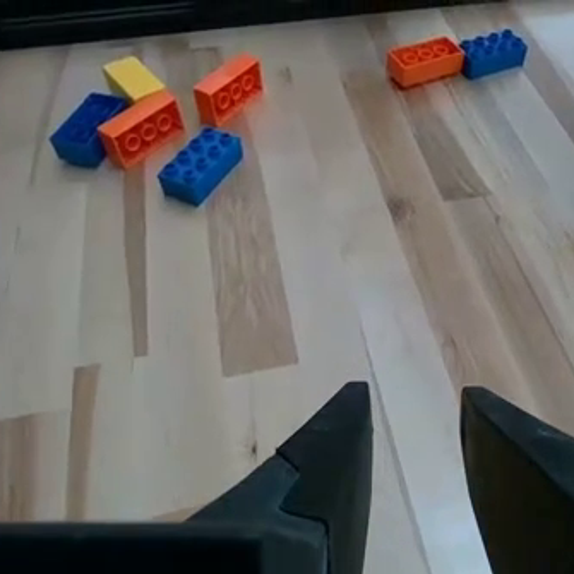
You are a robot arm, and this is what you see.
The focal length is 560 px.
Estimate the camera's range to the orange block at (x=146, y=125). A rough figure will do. That's 44 centimetres.
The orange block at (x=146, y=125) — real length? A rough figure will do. I'd guess 7 centimetres.
